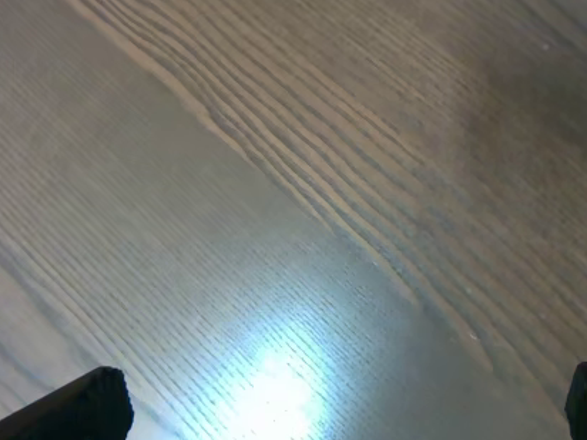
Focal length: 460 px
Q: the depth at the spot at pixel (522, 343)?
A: 28.8 centimeters.
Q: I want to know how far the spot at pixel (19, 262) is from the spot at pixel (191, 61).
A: 20.8 centimeters.
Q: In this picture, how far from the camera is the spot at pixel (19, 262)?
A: 38.2 centimeters.
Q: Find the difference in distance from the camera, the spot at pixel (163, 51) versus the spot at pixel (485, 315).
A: 6.2 centimeters.
